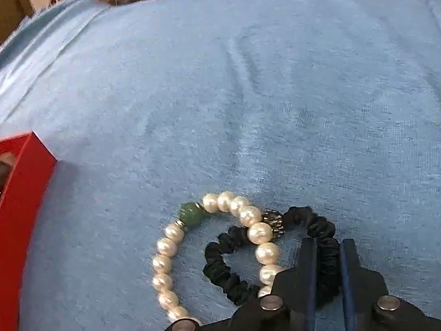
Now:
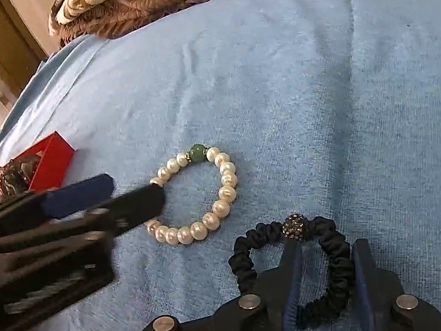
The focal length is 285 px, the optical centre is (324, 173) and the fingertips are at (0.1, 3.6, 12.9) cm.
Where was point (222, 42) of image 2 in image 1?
[292, 52]
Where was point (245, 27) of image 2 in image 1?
[321, 38]
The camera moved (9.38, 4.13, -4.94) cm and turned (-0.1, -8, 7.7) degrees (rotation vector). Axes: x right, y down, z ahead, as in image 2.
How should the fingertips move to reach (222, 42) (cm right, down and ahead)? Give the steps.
Match in image 1: (292, 52)
Lens distortion: too large to triangulate
Estimated depth: about 25.1 cm
Right of the camera: about -10.2 cm
Down from the camera: about -13.1 cm
Offset = (right, down, depth) - fingertips = (-10.2, -13.1, 25.1) - (0.1, 3.6, 12.9) = (-10.3, -16.7, 12.2) cm
Between the fingers? no
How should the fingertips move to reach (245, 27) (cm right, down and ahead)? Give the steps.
Match in image 1: (321, 38)
Lens distortion: too large to triangulate
Estimated depth: about 25.8 cm
Right of the camera: about -8.1 cm
Down from the camera: about -15.0 cm
Offset = (right, down, depth) - fingertips = (-8.1, -15.0, 25.8) - (0.1, 3.6, 12.9) = (-8.2, -18.6, 12.9) cm
Between the fingers? no
